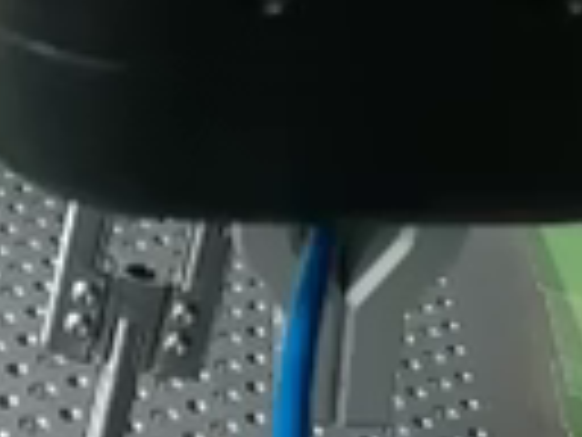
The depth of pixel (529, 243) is 25.7 inches.
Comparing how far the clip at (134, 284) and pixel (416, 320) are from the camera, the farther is pixel (416, 320).
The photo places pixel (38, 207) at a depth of 21.9 inches.
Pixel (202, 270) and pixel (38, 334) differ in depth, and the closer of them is pixel (202, 270).
